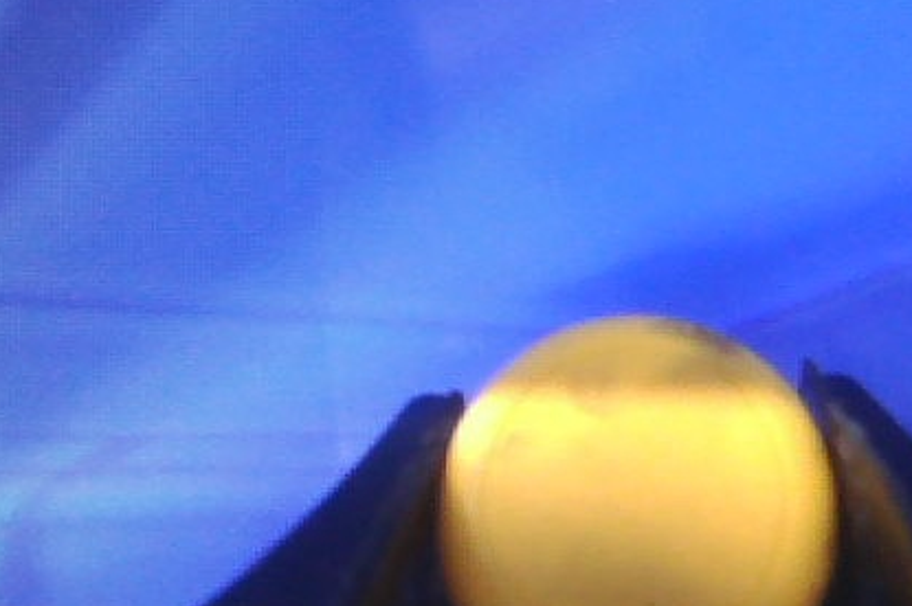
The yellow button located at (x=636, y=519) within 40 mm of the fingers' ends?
yes
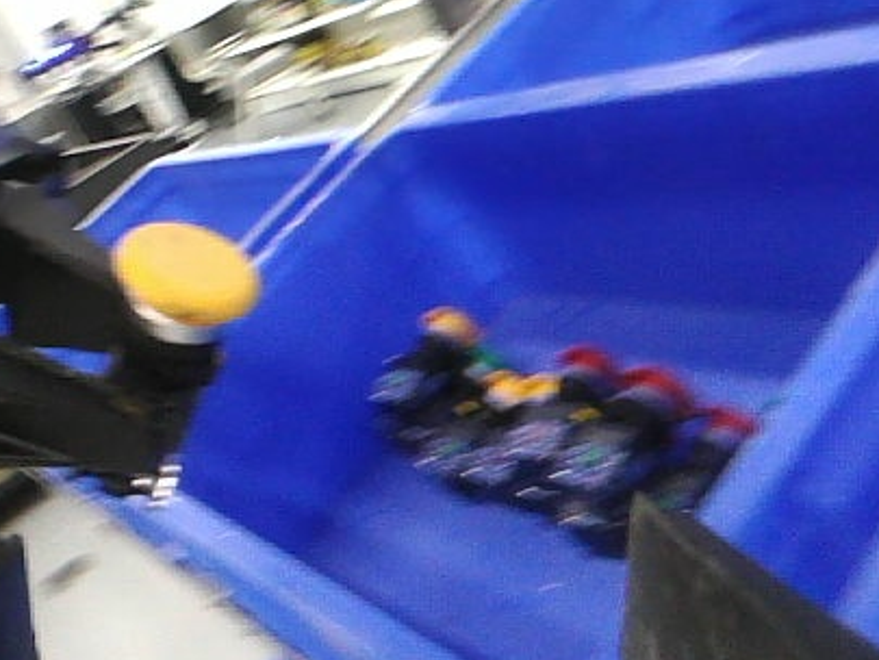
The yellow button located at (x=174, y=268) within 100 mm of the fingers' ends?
no
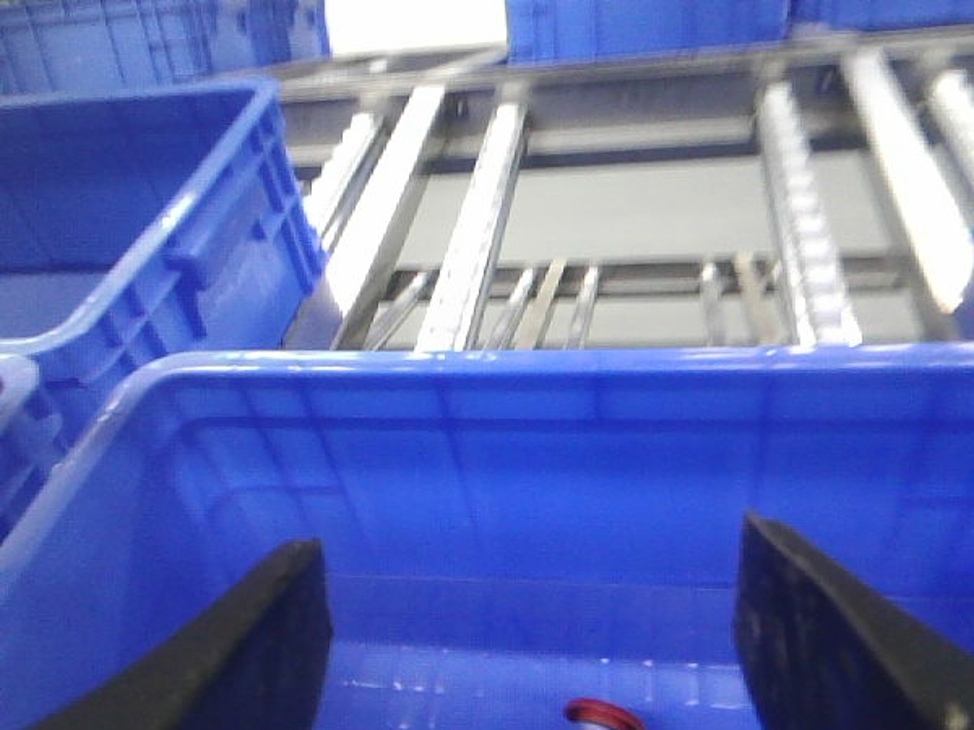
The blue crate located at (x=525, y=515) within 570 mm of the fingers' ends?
yes
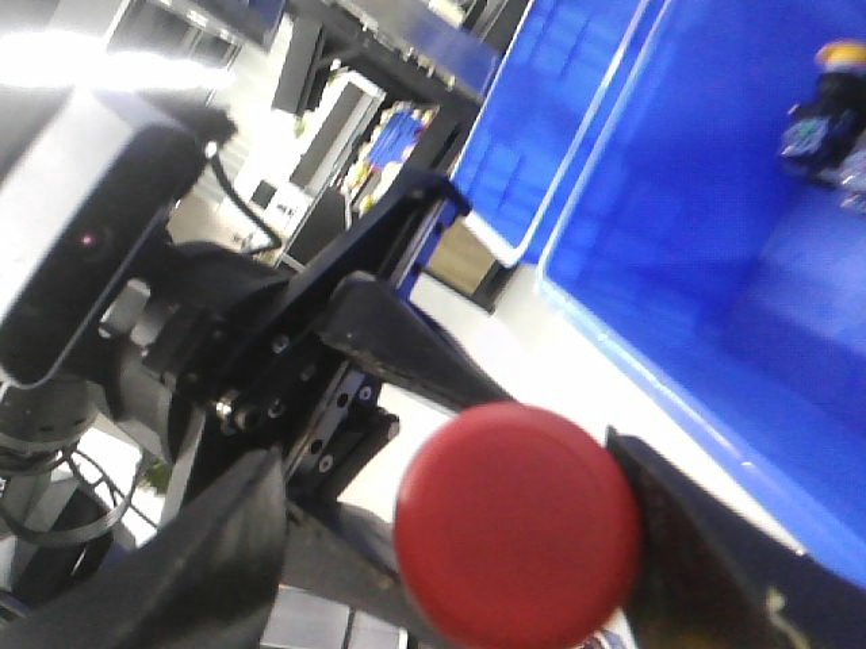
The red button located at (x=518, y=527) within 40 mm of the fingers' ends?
yes
